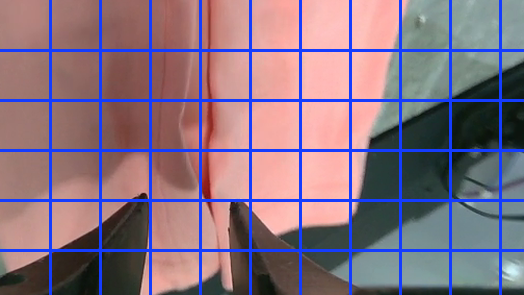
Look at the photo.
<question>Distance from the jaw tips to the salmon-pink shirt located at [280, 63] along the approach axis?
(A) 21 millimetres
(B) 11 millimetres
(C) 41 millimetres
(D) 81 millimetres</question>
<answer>D</answer>
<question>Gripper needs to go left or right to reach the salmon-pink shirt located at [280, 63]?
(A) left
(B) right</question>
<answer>B</answer>
